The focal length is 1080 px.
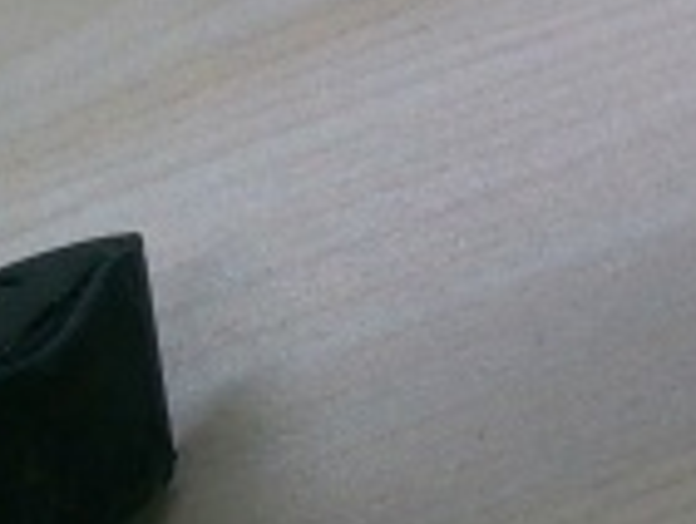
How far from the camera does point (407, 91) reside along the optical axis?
11.7cm

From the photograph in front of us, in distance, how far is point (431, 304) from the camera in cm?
10.6

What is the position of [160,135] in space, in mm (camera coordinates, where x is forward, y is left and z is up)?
(121, 19, 13)

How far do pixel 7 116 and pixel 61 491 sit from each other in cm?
5.8

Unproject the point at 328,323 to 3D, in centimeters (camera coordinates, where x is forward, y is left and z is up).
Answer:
(10.8, 0.1, -0.6)

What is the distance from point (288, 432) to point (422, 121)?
1.39 inches

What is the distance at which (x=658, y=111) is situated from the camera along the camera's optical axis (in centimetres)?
11.0

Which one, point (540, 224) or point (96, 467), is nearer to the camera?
point (96, 467)

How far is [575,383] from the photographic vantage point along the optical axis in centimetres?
10.0

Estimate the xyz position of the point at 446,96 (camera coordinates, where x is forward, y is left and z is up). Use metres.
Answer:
(0.116, -0.011, 0.018)

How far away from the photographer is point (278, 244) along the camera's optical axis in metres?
0.112

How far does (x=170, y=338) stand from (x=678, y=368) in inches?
1.96

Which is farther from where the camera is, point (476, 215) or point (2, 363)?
point (476, 215)

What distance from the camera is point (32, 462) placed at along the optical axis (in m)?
0.077

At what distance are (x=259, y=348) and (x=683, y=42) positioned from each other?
0.055 metres

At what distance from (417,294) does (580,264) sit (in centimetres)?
1.6

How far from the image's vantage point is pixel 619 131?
0.110m

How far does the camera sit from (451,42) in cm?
11.8

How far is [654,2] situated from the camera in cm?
11.6
